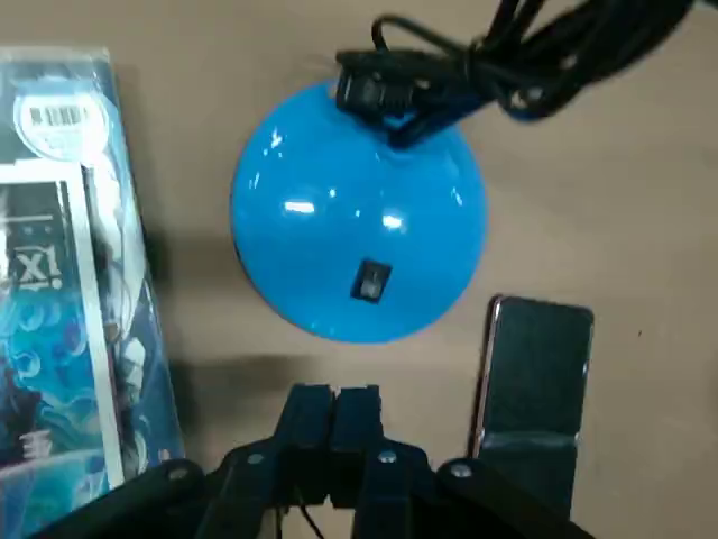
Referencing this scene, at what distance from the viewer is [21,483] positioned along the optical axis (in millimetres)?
177

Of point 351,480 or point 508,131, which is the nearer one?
point 351,480

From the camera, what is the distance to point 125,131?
0.19m

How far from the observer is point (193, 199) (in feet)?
0.68

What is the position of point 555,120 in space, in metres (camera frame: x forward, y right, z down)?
(0.270, 0.121, -0.096)

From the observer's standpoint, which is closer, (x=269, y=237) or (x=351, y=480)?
(x=351, y=480)

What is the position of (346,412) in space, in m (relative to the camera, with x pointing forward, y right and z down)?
(0.125, -0.005, 0.040)

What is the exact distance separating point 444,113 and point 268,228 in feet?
0.32

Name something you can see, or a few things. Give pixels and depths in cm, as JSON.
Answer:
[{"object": "black phone", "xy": [533, 371], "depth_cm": 26.1}, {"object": "small dark switch", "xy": [368, 279], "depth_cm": 19.9}, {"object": "glossy blue leaflet", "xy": [56, 281], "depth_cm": 18.0}]

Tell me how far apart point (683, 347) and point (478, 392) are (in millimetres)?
169

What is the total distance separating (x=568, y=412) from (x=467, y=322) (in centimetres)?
9.0

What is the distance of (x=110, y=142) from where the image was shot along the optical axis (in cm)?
18.8

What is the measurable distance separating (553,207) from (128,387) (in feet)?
0.84

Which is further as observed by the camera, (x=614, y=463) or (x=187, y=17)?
(x=614, y=463)

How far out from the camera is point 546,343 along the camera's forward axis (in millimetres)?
264

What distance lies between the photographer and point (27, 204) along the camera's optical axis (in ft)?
0.58

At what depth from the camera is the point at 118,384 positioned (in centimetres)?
19.2

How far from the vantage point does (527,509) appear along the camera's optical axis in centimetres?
8.5
